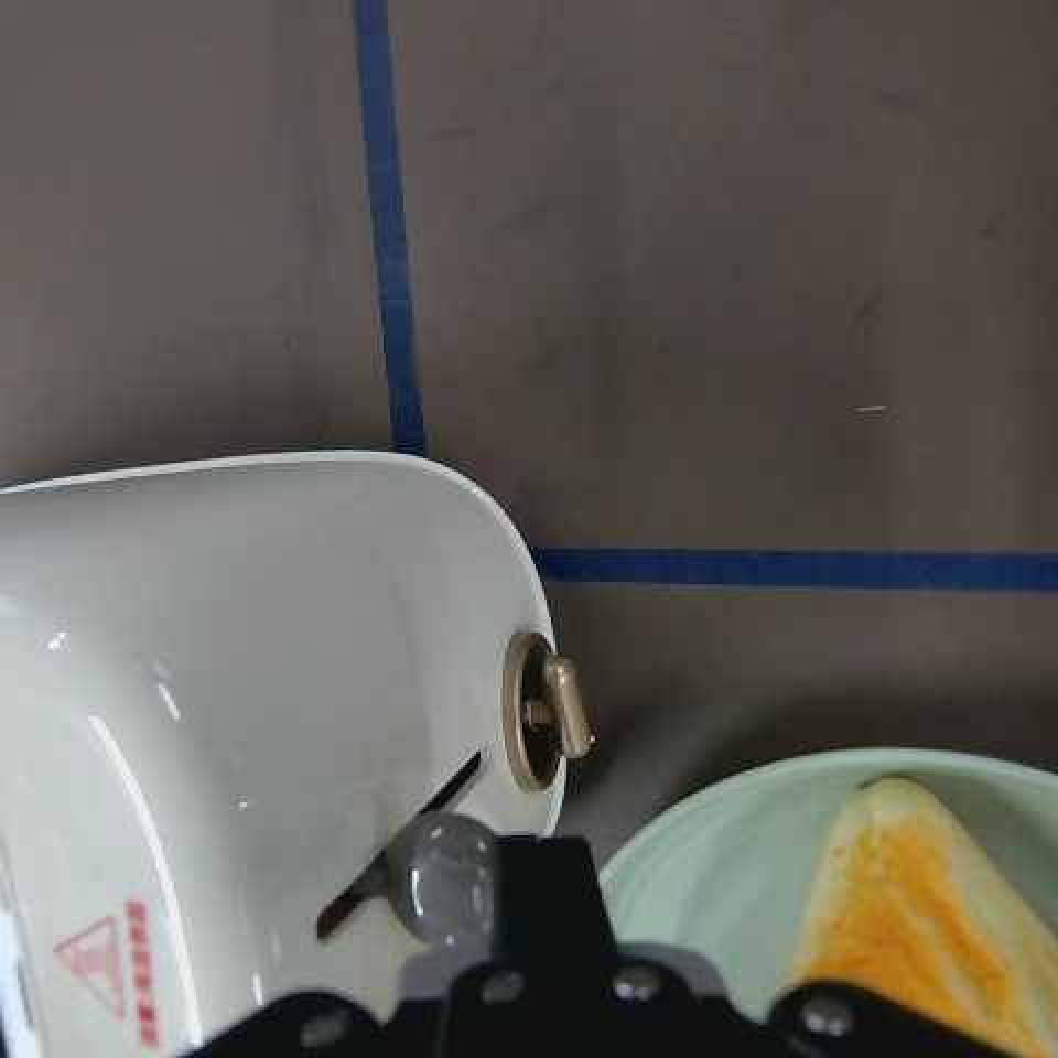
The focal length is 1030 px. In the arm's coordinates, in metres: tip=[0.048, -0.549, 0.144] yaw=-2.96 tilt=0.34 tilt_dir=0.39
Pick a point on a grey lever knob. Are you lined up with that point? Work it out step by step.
Grey lever knob: pixel (439, 880)
Going straight down, the gripper lands at: (664, 648)
Gap right in the image ≈ -0.016 m
Gap up in the image ≈ 0.001 m
Image right, in the arm's axes = (cos(yaw), sin(yaw)) = (cos(-2.96), sin(-2.96)) = (-0.984, -0.181)
Image up, in the arm's axes = (-sin(yaw), cos(yaw)) = (0.181, -0.984)
Move = gap right · image right + gap up · image up = -0.016 · (-0.984, -0.181) + 0.001 · (0.181, -0.984) = (0.016, 0.002) m
Target = tip + move = (0.048, -0.549) + (0.016, 0.002) = (0.064, -0.547) m
Length of the move = √(0.016² + 0.002²) = 0.016 m
Lined up (within 0.02 m)? 0.016 < 0.02, so yes
